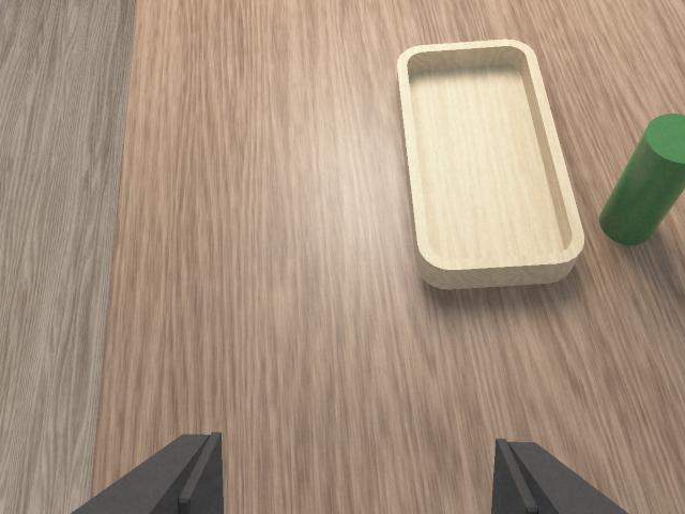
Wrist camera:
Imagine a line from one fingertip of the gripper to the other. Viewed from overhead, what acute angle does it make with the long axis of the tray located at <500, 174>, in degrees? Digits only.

86

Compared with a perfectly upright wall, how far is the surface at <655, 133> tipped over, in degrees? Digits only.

90

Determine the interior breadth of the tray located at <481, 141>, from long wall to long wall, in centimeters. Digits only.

8.6

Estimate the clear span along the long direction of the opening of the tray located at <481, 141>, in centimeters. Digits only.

17.4

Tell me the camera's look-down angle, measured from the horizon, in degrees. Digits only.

60

